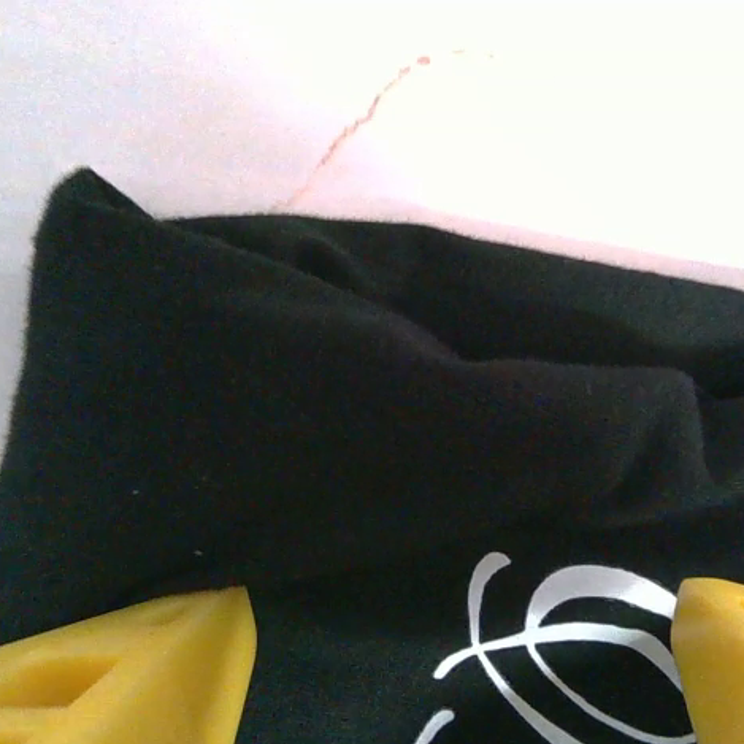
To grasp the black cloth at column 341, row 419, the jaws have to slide left.
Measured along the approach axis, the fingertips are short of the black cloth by 1 centimeter.
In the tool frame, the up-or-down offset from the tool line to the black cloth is 3 centimeters up.
